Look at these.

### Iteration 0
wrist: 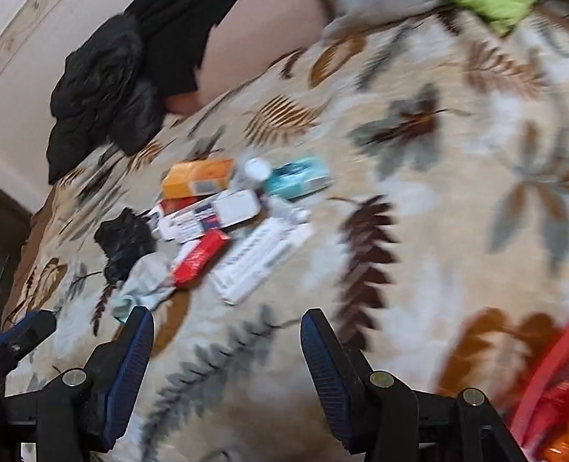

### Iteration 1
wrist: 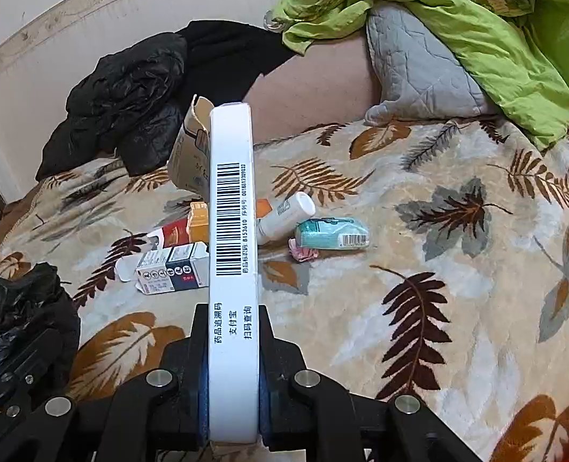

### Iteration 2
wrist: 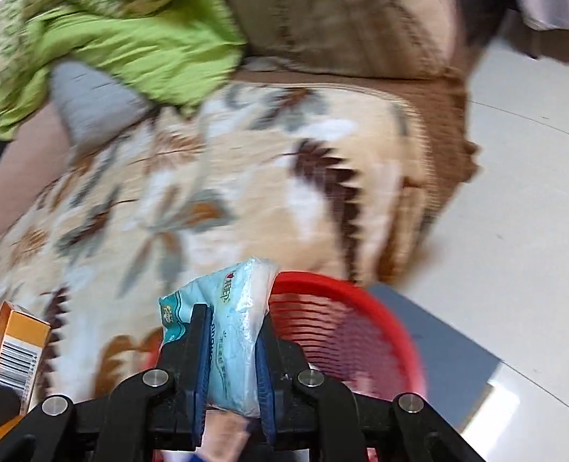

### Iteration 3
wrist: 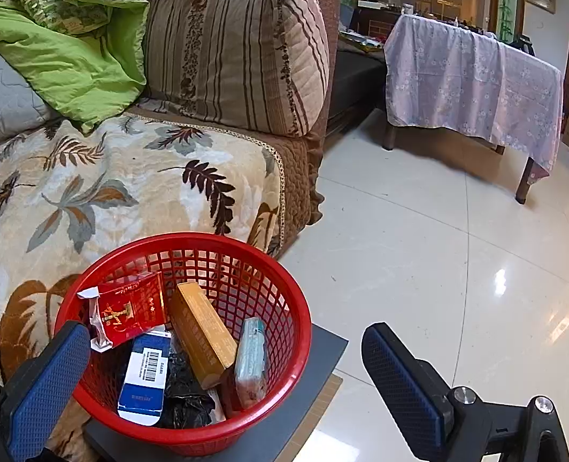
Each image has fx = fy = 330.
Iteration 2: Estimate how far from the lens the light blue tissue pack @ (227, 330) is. The depth is 10.2 centimeters.
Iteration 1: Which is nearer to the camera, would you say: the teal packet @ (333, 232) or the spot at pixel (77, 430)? The spot at pixel (77, 430), it seems.
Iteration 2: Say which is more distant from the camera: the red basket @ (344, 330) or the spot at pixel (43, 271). I'd go with the spot at pixel (43, 271).
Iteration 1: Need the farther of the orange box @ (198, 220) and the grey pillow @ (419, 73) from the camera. That would be the grey pillow.
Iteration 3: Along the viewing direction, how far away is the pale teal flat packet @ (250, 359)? It's about 26.6 centimeters away.
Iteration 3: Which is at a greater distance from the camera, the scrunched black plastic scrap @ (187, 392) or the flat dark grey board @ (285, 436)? The flat dark grey board is further.
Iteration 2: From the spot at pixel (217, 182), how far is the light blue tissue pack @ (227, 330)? The distance is about 29.0 centimeters.
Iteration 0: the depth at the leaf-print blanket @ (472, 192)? Around 27.2 centimeters.
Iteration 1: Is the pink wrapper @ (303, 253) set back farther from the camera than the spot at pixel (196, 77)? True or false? False.
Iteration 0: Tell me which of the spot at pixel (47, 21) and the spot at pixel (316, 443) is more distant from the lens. the spot at pixel (47, 21)
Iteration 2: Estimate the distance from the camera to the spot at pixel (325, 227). Close to 32.4 centimeters.
